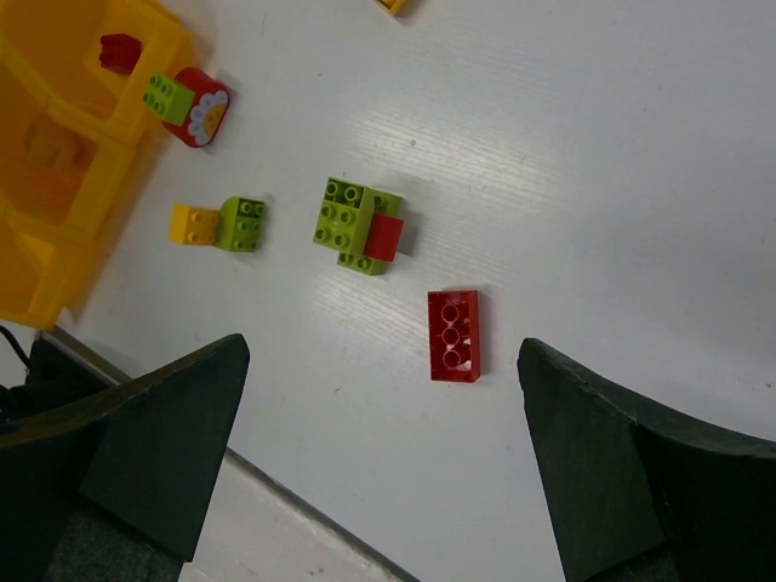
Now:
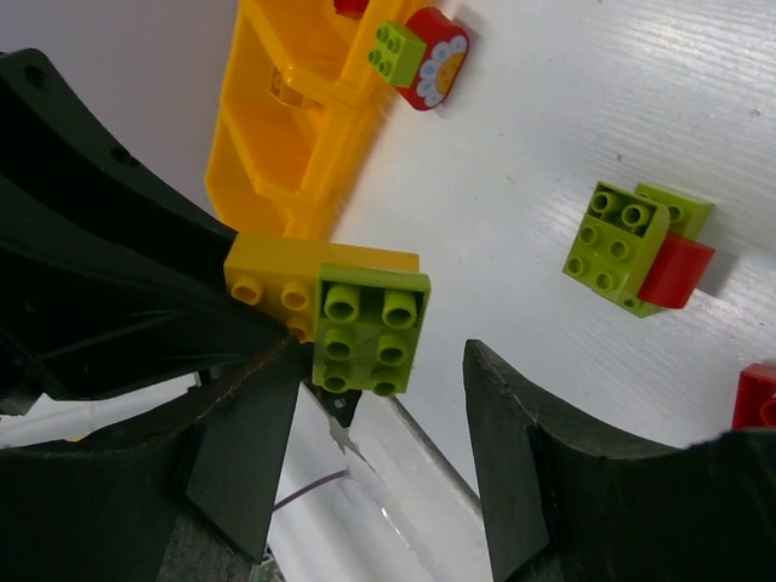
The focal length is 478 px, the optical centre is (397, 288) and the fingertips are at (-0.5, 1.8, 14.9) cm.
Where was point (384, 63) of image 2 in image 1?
[159, 104]
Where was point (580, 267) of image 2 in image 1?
[323, 234]
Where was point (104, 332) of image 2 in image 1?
out of view
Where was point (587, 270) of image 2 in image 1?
[328, 236]
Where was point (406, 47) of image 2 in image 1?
[178, 93]
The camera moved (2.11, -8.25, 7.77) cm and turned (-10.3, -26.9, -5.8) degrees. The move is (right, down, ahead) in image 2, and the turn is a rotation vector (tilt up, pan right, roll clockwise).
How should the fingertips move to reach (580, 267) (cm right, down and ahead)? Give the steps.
Same point in image 1: (323, 234)
Lens distortion: small
Corrected for the turn = (323, 234) rotated by (10.3, 26.9, 5.8) degrees = (566, 143)
Shift in y = 143 - 267 = -124 px
Pixels from centre = 143 - 288 = -145 px
Depth = (focal length × move down - pixels from centre × move ahead) / shift = (478 × (-8.25) - (-145) × 7.77) / (-124) = (-3943.5 - (-1126.65)) / (-124) = -2816.85 / (-124) = 22.7 cm
Right of the camera = (x - centre x) × depth / focal length = (580 - 397) × 22.7 / 478 = 8.7 cm
Down from the camera = (y - centre y) × depth / focal length = (267 - 288) × 22.7 / 478 = -1.0 cm
From the fingertips = (right, down, depth) - fingertips = (8.7, -1.0, 22.7) - (-0.5, 1.8, 14.9) = (9.2, -2.8, 7.8) cm
Between the fingers? no
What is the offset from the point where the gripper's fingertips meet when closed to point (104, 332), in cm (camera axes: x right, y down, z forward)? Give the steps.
Same point in image 1: out of view, so can't triangulate
Depth by eye ≈ 15.4 cm
Right of the camera = (x - centre x) × depth / focal length = (104 - 397) × 15.4 / 478 = -9.4 cm
Down from the camera = (y - centre y) × depth / focal length = (332 - 288) × 15.4 / 478 = 1.4 cm
From the fingertips = (right, down, depth) - fingertips = (-9.4, 1.4, 15.4) - (-0.5, 1.8, 14.9) = (-8.9, -0.4, 0.5) cm
Between the fingers? no
